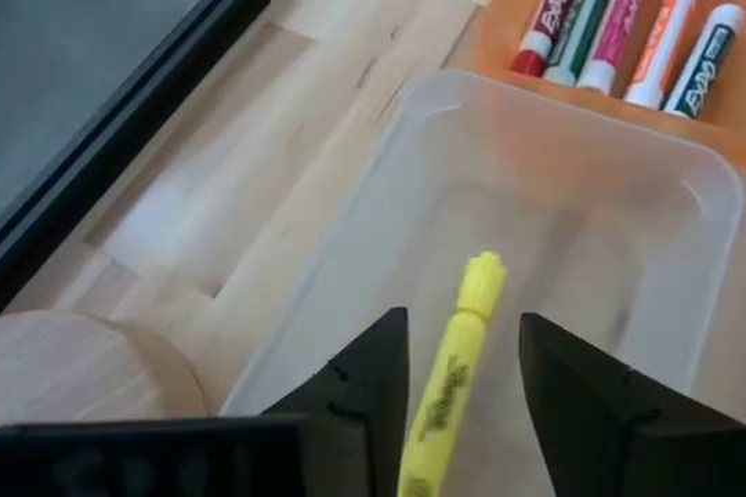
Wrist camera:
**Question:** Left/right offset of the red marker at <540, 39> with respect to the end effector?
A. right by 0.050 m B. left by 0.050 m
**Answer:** A

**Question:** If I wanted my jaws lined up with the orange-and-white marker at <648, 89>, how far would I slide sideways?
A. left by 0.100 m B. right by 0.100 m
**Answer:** B

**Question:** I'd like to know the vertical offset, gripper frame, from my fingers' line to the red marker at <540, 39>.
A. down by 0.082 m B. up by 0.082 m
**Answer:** B

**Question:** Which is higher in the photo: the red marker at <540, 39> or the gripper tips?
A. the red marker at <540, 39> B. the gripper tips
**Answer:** A

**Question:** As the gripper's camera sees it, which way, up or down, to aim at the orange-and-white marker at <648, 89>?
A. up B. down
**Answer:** A

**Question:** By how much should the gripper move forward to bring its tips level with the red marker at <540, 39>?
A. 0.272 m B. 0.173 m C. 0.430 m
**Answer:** B

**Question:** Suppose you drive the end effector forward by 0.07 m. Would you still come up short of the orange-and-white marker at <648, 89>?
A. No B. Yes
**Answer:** B

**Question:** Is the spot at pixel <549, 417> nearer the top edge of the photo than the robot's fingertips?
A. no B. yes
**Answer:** A

